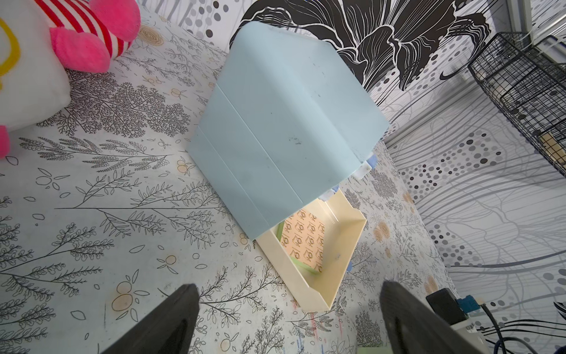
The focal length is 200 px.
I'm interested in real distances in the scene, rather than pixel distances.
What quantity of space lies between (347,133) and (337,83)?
2.87 inches

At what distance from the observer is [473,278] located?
23.89 inches

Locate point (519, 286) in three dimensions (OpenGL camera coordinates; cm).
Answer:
(62.9, -27.2, -53.5)

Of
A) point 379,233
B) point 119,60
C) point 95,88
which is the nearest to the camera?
point 95,88

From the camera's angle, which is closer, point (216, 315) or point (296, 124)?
point (296, 124)

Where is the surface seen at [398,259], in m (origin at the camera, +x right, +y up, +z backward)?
(0.251, -0.170, -0.448)

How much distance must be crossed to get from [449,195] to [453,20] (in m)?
0.476

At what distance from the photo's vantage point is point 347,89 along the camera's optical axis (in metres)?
0.212

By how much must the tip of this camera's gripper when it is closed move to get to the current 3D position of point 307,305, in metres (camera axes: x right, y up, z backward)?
(0.025, -0.090, -0.140)

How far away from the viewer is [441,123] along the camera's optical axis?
0.712 metres

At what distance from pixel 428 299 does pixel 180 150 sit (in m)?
0.348

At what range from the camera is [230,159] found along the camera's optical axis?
0.671 ft

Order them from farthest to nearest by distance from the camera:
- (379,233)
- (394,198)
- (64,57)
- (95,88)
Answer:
(394,198) > (379,233) > (95,88) > (64,57)

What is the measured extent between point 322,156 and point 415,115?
0.796 metres

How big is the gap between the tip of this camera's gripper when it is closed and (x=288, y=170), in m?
0.092

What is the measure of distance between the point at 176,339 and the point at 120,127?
225 mm

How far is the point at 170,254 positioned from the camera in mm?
193

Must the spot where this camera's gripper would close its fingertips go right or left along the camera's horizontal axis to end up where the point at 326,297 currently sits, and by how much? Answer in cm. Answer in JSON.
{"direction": "right", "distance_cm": 4.6}

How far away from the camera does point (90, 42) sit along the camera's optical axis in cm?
17.1

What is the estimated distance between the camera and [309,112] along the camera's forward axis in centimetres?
14.7

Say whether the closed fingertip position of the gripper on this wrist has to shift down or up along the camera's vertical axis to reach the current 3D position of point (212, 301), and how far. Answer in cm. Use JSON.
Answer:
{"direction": "down", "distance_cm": 6.3}

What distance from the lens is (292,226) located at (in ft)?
0.931

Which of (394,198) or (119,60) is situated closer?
(119,60)

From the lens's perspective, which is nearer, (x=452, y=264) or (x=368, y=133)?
(x=368, y=133)

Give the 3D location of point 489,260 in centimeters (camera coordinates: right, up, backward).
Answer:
(59.8, -22.8, -58.6)

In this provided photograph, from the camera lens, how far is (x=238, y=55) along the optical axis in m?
0.154

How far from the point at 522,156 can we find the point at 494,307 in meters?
0.410
